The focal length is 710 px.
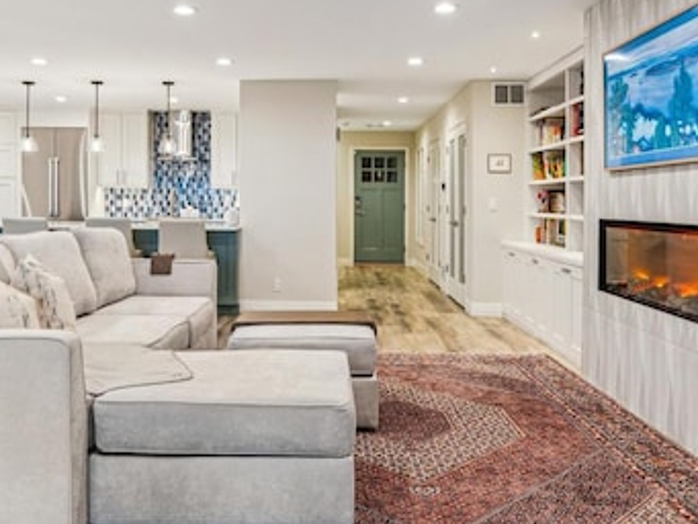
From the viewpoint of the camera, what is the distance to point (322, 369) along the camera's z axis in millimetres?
2894

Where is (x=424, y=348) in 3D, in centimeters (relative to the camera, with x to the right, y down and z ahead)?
(60, 70, 580)

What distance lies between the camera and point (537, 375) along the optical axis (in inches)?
194

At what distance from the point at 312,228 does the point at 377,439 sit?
14.0 feet

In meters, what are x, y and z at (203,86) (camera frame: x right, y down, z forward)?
(-1.64, -1.97, 7.81)

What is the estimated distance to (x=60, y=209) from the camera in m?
9.48

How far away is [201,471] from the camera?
2.44 metres

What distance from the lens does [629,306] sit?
4.09 metres

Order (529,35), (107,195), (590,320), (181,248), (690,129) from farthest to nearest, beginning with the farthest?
(107,195) > (181,248) > (529,35) > (590,320) > (690,129)

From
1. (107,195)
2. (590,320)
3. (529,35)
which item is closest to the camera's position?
(590,320)

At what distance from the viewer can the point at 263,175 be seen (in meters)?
7.52

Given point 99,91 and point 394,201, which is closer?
point 99,91

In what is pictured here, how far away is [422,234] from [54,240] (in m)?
8.70

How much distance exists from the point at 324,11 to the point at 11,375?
3.39 metres

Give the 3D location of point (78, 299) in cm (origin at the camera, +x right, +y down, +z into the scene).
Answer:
(-163, 23, 419)

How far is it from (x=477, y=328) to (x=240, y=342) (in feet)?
11.8

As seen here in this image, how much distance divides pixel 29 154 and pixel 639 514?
9.06 metres

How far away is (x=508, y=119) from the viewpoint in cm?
752

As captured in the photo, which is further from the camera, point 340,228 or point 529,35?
point 340,228

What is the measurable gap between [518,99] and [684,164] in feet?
14.0

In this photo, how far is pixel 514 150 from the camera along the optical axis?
753cm

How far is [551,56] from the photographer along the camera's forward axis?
633 centimetres

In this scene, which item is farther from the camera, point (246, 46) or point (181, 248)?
point (181, 248)
